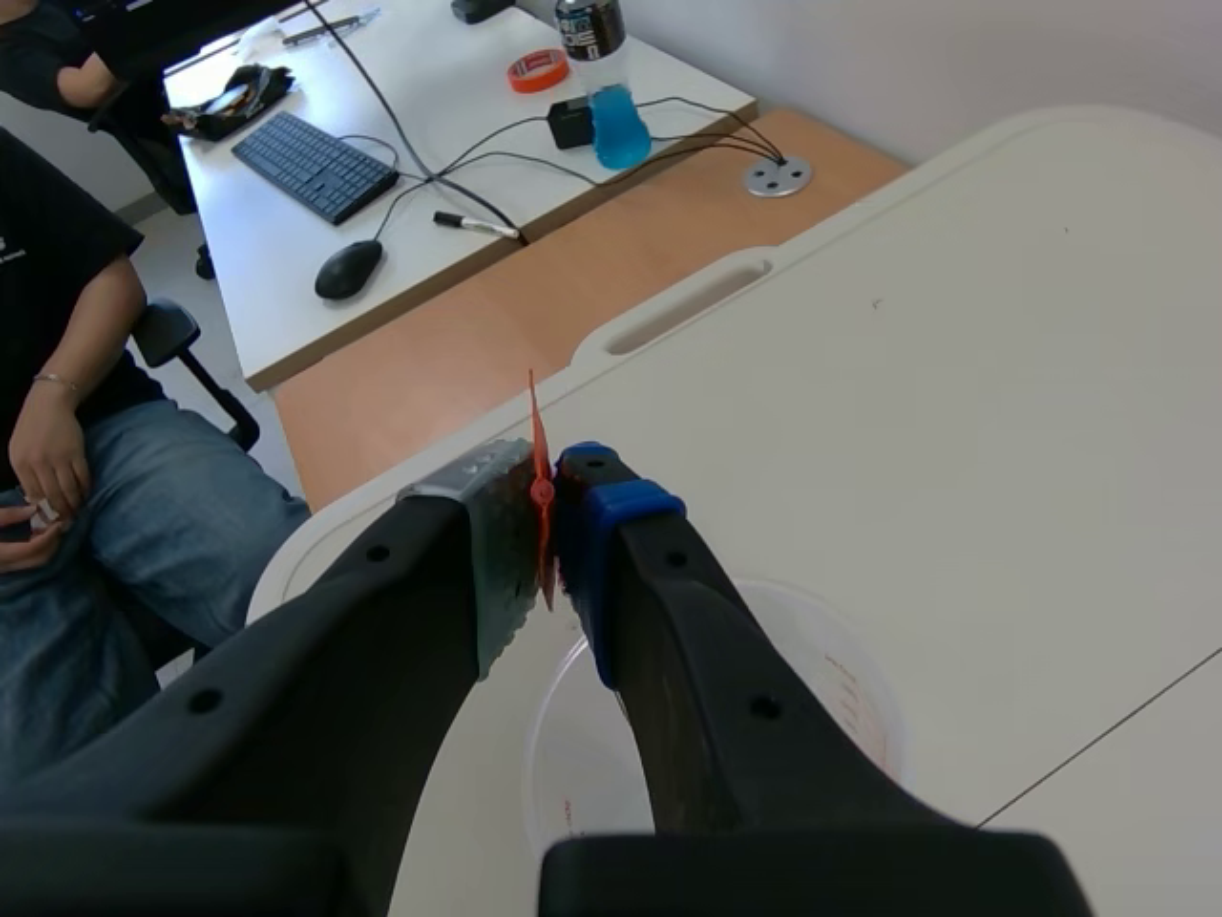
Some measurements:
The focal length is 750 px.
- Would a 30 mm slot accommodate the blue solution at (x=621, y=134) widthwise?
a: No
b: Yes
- a
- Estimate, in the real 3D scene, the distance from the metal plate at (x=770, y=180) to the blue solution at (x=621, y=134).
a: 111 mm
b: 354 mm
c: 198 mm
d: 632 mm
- c
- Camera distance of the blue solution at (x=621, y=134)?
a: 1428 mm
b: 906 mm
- b
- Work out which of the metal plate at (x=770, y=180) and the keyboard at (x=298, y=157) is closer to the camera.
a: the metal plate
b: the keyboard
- a
